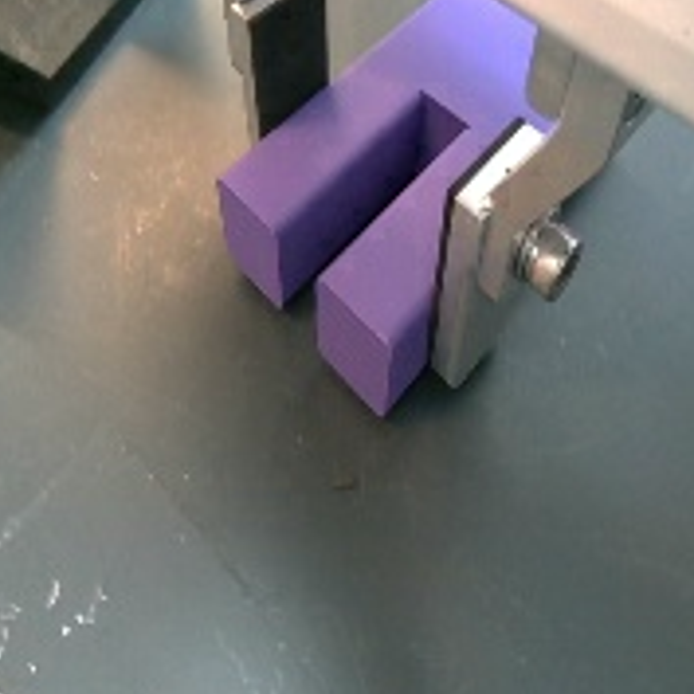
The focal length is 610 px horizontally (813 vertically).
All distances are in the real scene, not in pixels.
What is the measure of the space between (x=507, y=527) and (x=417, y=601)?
0.074ft

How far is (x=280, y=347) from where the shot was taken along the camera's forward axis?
0.473ft

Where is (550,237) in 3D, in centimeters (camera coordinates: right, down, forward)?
(3.6, -1.5, 10.9)

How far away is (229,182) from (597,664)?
0.351 feet

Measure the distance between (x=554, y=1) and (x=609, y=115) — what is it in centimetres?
2.2

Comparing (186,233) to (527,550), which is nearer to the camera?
(527,550)

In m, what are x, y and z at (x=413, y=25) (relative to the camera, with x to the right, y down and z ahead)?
(0.018, -0.065, 0.167)

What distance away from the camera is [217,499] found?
12.6 cm

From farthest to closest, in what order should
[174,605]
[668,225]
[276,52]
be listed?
[668,225]
[276,52]
[174,605]

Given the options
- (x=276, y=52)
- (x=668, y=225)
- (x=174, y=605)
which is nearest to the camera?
(x=174, y=605)

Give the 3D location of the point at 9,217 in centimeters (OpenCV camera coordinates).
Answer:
(-9.0, -2.6, 16.2)

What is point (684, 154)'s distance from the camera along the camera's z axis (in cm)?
17.6

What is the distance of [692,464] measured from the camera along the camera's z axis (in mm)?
131

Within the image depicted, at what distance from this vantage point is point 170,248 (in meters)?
0.157

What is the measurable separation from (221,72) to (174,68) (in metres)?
0.015

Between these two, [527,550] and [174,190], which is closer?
[527,550]

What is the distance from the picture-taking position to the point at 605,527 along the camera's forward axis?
125mm

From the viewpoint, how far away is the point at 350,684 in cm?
11.1

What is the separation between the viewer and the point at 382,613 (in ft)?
0.382

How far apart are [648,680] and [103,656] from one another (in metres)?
0.101

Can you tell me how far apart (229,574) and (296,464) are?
0.022m

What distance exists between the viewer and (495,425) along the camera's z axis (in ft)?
0.444
